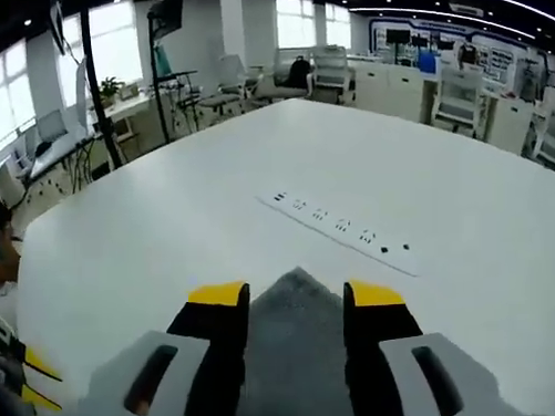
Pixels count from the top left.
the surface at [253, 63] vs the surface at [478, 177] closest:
The surface at [478, 177].
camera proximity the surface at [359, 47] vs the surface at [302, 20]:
The surface at [302, 20].
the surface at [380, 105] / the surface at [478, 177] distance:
2.20 m.
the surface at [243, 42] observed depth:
3.42 m.
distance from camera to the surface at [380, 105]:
2.21 m.
